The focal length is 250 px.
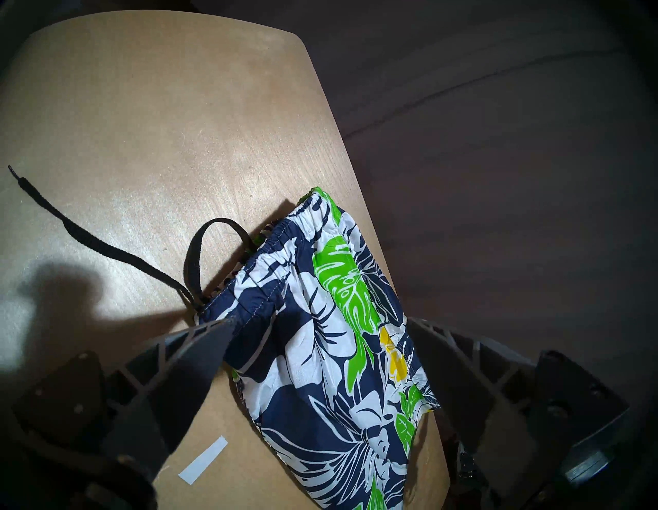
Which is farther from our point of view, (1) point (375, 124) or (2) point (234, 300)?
(1) point (375, 124)

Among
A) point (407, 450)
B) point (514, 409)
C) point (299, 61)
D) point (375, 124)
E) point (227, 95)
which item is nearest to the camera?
point (514, 409)

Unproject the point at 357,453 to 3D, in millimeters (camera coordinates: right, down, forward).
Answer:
(31, 193, 218)

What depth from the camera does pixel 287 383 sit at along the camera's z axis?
181mm

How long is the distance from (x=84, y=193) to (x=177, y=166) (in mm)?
70

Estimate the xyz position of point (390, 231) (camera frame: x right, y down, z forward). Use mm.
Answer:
(258, -86, 987)

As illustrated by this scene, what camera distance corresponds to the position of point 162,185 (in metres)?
0.171

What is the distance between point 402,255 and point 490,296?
366mm

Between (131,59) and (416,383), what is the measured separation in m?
0.558

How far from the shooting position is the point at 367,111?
803mm

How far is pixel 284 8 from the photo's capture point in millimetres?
737

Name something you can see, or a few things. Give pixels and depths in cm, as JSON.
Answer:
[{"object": "black drawstring", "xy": [107, 250], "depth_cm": 13.9}]

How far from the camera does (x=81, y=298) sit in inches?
4.87

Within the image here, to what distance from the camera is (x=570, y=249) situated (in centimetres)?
66.3

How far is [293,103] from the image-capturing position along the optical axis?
29.7 centimetres

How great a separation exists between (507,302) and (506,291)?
0.049 meters

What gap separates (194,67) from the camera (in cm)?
19.5

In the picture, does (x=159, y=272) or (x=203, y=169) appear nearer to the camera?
(x=159, y=272)
